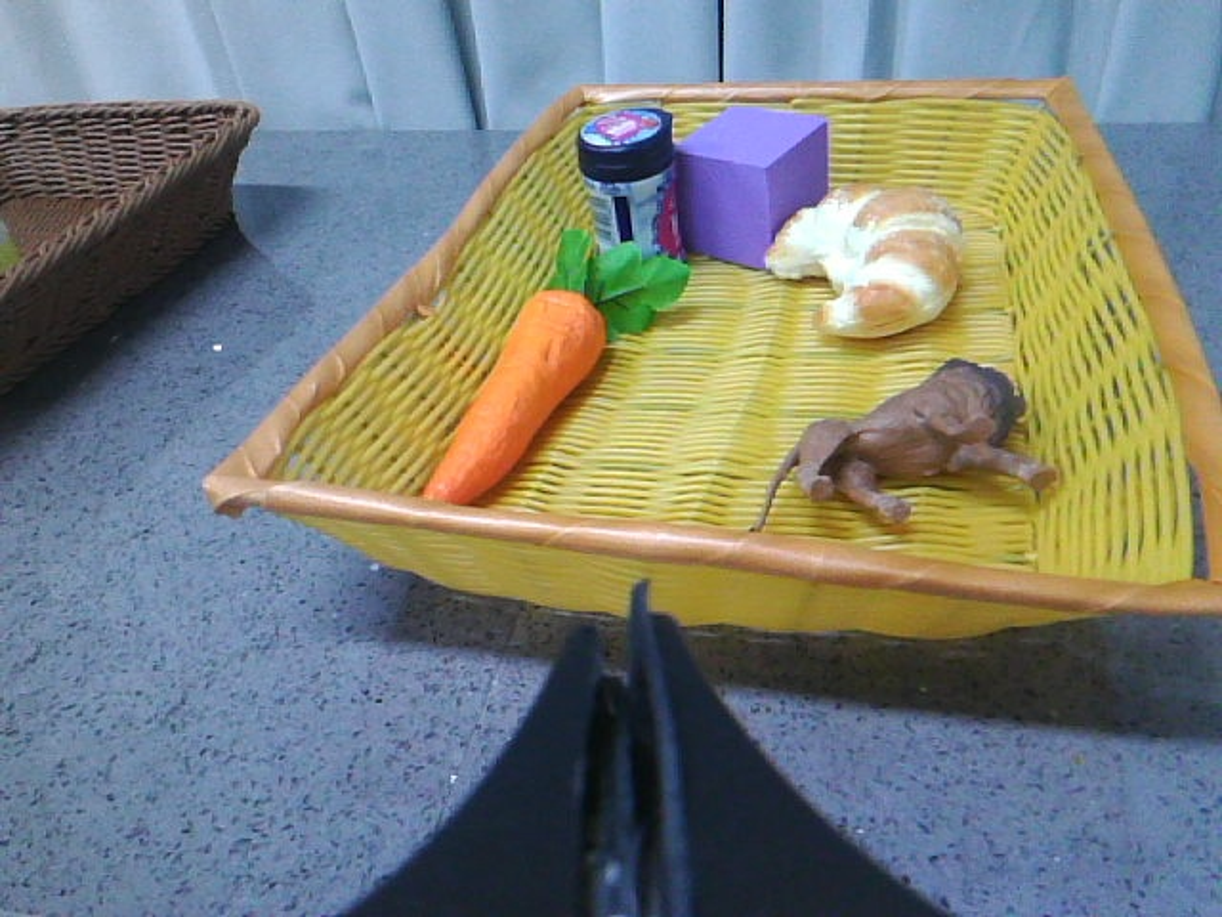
Does the dark-lidded jar measure wider than 0.06 m across? True or false?
False.
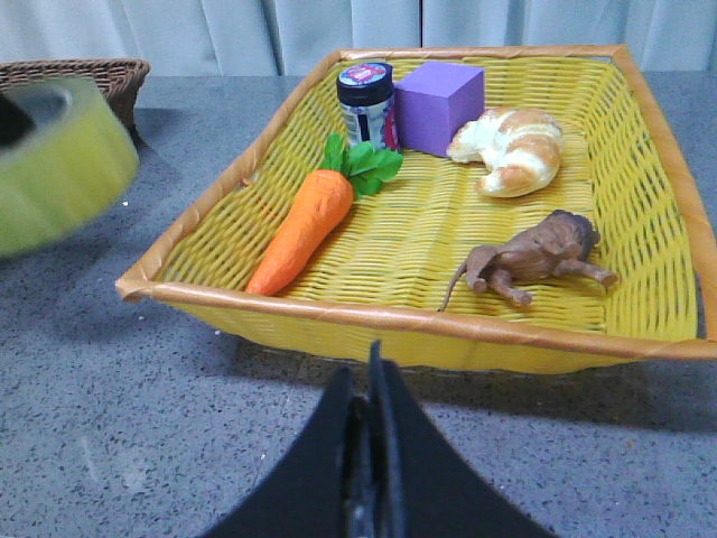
Does the croissant @ (519,142) measure wider than 0.2 m across? True or false?
False.
